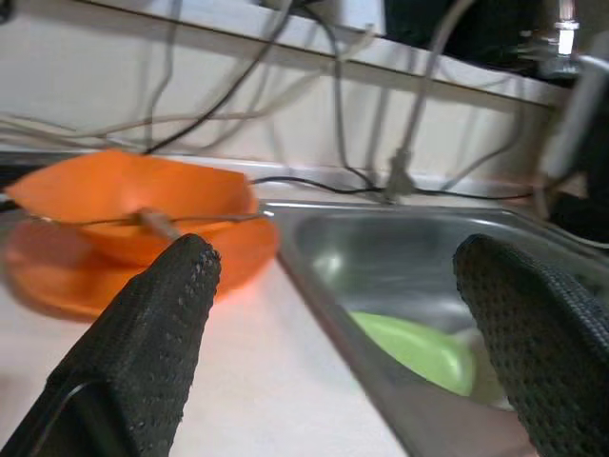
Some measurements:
Compute the depth of the orange bowl at (133,202) in camera coordinates. -> 39.7 cm
Compute the depth of pixel (15,334) in camera coordinates. -> 24.4 cm
Compute the depth of the orange plate at (67,278) in camera coordinates. -> 29.0 cm
Compute the depth of pixel (539,36) in camera coordinates. -> 41.3 cm
Compute the depth of pixel (408,420) in camera coordinates. -> 24.1 cm
Compute the depth of pixel (265,180) in camera coordinates. -> 59.4 cm
Measure how far the orange plate at (67,278) and the orange bowl at (133,202) are from each other. -> 12.5 cm
Distance of pixel (496,219) from camera < 30 cm? -> no
